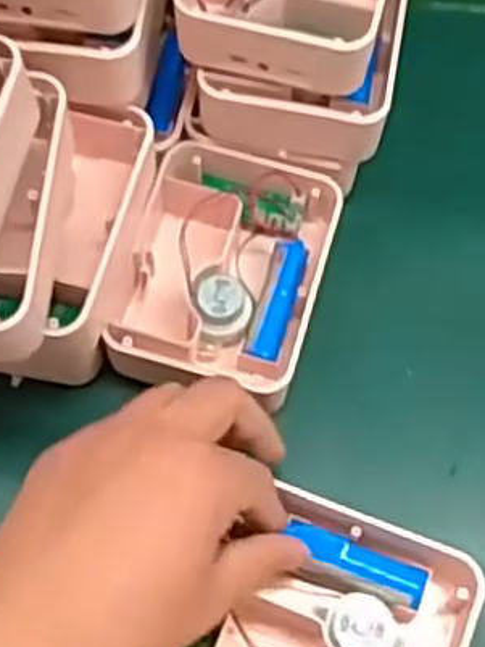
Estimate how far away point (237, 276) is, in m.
0.488
